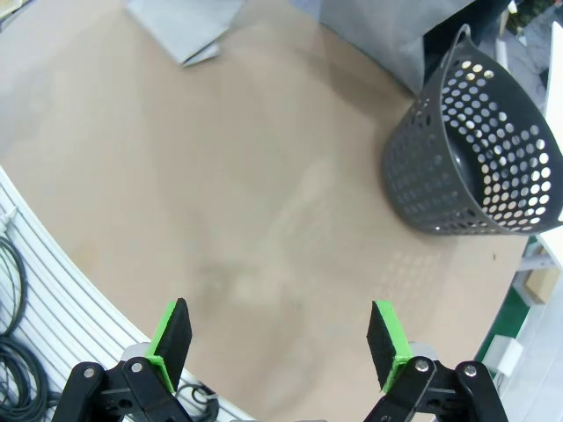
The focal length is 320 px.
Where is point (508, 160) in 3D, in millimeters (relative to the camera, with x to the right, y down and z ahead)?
(357, -95, 408)

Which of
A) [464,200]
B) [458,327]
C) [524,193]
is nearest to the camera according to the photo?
[464,200]

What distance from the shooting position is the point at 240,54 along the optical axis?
0.483 metres

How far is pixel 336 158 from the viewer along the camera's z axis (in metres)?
0.474

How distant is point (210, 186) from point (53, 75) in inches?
15.03

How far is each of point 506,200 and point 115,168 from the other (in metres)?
0.598

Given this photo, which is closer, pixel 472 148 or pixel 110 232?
pixel 110 232

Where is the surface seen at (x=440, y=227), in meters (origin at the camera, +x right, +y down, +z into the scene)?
(0.214, 0.009, 0.397)

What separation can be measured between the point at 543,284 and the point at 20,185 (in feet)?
6.368

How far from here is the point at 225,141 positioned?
17.76 inches

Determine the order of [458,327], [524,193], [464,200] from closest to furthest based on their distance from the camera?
[464,200], [524,193], [458,327]

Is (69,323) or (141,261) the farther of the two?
(69,323)

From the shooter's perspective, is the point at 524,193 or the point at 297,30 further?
the point at 297,30

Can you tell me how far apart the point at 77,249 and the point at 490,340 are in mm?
1650

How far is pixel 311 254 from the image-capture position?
17.40 inches

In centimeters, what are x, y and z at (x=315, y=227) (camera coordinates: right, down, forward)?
(4.6, 1.0, 44.9)

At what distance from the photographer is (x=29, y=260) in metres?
0.489

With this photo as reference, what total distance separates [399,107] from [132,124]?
447mm

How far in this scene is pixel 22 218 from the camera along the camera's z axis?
1.634ft

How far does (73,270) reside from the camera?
50.2 cm

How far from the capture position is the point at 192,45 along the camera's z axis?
474 millimetres

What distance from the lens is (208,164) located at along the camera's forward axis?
0.441 m

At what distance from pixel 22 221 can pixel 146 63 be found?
40.7 cm
